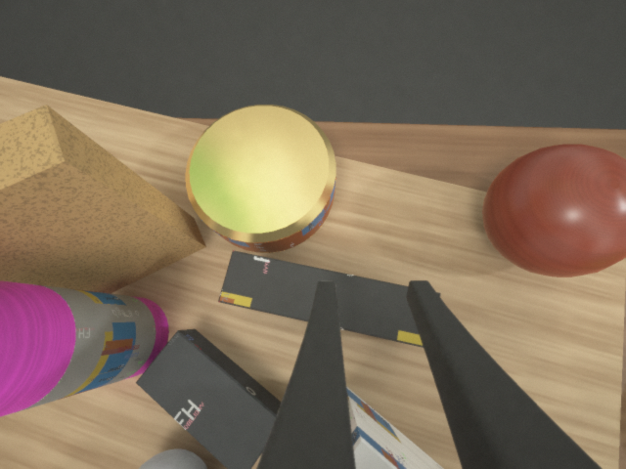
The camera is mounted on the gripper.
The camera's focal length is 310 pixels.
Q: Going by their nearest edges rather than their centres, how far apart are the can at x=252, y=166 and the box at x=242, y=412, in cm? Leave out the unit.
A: 5.3
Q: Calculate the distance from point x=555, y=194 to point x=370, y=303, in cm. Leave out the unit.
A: 9.2
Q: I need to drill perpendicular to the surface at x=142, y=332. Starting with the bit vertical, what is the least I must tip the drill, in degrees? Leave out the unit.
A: 90
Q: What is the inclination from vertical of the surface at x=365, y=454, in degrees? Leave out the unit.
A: 90
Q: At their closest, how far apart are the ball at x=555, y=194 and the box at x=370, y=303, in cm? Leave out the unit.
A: 4.7
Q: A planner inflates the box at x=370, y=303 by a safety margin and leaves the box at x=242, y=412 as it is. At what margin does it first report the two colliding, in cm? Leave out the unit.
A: 2.7
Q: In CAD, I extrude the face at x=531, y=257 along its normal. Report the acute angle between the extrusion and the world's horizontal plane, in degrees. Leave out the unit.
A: 11
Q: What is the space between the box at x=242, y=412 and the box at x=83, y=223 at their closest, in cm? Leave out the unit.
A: 4.3
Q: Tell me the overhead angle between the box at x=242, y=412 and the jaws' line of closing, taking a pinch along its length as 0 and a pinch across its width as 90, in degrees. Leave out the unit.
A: 37
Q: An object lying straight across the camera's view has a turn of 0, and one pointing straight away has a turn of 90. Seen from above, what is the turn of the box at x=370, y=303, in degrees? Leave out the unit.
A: 12
